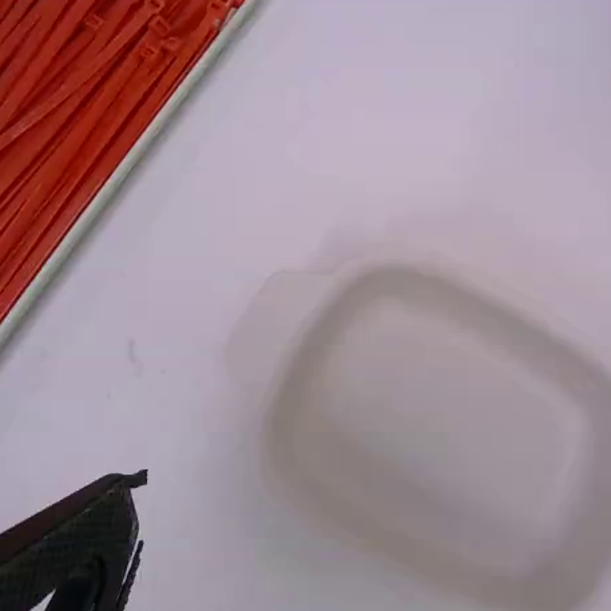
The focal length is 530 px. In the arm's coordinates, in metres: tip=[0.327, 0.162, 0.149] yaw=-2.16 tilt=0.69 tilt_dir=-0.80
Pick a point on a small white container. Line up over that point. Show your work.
Small white container: at (451, 439)
Going straight down, the gripper lands at: (330, 452)
Gap right in the image ≈ 0.065 m
Gap up in the image ≈ 0.006 m
Image right, in the arm's axes = (cos(yaw), sin(yaw)) = (cos(-2.16), sin(-2.16)) = (-0.556, -0.831)
Image up, in the arm's axes = (-sin(yaw), cos(yaw)) = (0.831, -0.556)
Move = gap right · image right + gap up · image up = 0.065 · (-0.556, -0.831) + 0.006 · (0.831, -0.556) = (-0.031, -0.057) m
New position = tip + move = (0.327, 0.162) + (-0.031, -0.057) = (0.296, 0.105) m
Length of the move = √((-0.031)² + (-0.057)²) = 0.065 m
Lined up before the move (within 0.02 m)? 0.065 ≥ 0.02, so no
